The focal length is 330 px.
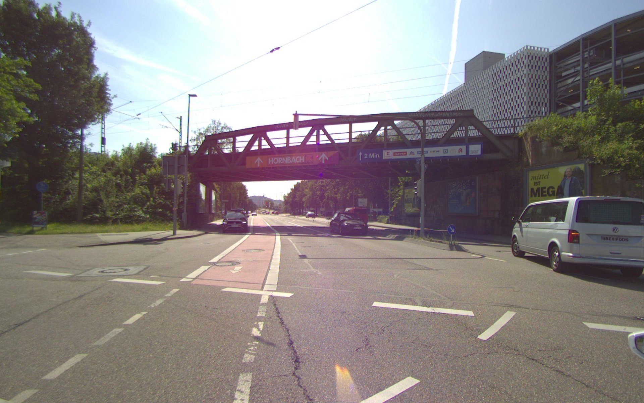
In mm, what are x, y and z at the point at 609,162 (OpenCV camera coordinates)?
(13528, -1897, 15671)

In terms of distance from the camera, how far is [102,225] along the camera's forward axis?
2041cm

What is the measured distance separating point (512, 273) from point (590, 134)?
14288 millimetres

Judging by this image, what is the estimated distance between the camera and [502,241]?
17823mm

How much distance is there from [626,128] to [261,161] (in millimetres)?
24543

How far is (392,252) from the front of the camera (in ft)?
40.2

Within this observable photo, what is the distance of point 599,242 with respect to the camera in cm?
772

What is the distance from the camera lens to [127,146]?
34391 mm

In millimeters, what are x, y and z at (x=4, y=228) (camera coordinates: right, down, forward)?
(-19218, 1421, 19826)

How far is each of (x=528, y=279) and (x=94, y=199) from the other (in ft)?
91.2

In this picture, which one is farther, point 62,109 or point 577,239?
point 62,109

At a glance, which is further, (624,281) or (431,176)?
(431,176)

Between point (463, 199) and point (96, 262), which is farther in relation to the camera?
point (463, 199)

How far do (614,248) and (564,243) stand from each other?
93cm

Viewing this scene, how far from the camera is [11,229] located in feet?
63.4

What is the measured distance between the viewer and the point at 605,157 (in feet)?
52.5

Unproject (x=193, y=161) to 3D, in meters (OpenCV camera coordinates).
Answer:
(-13.27, -4.16, 33.33)

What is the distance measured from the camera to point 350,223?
2075 centimetres

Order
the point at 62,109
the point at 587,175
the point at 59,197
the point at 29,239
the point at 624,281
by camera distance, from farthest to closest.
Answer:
the point at 59,197, the point at 62,109, the point at 587,175, the point at 29,239, the point at 624,281

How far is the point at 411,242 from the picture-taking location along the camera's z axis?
15590 millimetres

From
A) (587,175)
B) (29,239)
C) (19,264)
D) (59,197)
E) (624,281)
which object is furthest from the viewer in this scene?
(59,197)

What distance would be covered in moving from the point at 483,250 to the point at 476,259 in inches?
118

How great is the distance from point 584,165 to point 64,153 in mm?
37316
